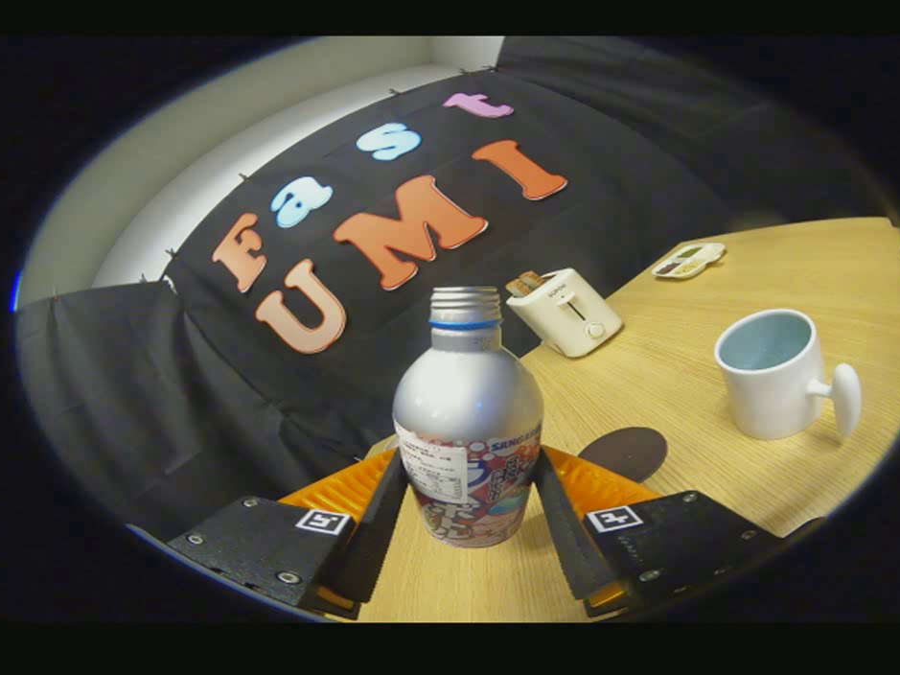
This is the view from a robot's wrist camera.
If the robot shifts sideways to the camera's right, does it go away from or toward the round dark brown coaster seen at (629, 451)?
Toward

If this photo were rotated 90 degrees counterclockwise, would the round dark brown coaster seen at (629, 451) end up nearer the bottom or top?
Top

